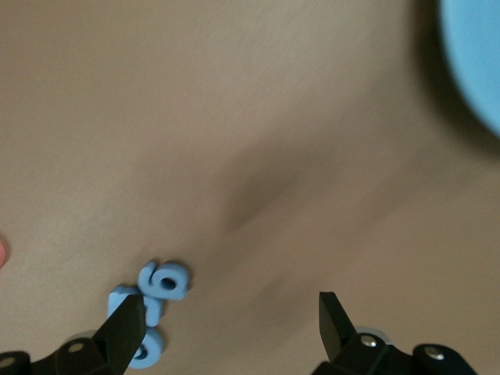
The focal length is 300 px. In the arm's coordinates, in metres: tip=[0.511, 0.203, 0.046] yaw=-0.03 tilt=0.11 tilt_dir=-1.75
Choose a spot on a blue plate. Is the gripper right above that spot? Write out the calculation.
Blue plate: at (469, 23)
Going straight down, the gripper lands at: (236, 257)
Error right in the picture ≈ 0.141 m
Error up in the picture ≈ 0.150 m
Picture right, in the arm's axes = (cos(yaw), sin(yaw)) = (cos(-0.03), sin(-0.03)) = (1.000, -0.030)
Picture up, in the arm's axes = (-sin(yaw), cos(yaw)) = (0.030, 1.000)
Move = error right · picture right + error up · picture up = 0.141 · (1.000, -0.030) + 0.150 · (0.030, 1.000) = (0.145, 0.146) m
Target = tip + move = (0.511, 0.203) + (0.145, 0.146) = (0.656, 0.349) m
Distance to move = √(0.145² + 0.146²) = 0.206 m
Lined up (within 0.02 m)? 0.206 ≥ 0.02, so no
